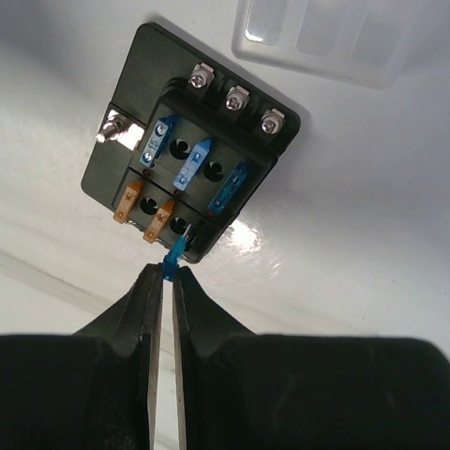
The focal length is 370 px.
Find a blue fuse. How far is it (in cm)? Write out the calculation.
Position in the image: (197, 157)
Edges: (178, 189), (207, 139)
Span in the image = sqrt((207 - 178)^2 + (189 - 139)^2) = 58 px
True span: about 2.2 cm
Depth = focal length * true span / span in the image = 370 * 2.2 / 58 = 14.0 cm
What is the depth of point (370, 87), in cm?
11.8
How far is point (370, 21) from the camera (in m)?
0.110
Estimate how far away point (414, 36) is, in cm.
10.7
